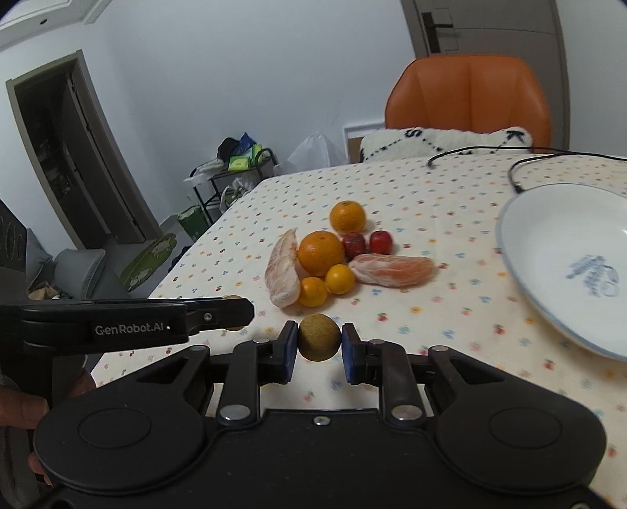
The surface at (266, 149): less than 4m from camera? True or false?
True
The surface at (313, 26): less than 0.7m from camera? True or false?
False
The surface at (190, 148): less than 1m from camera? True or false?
False
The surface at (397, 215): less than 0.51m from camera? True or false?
True
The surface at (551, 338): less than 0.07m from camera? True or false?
False
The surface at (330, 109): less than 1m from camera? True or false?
False
